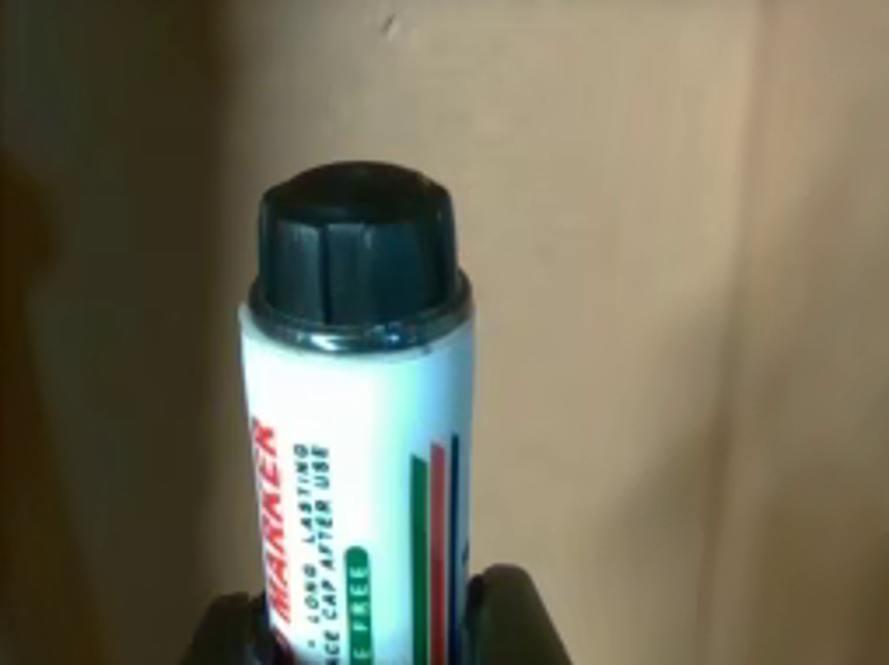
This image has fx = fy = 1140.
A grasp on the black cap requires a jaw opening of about 1.2 centimetres.
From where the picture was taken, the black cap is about 6.8 centimetres away.
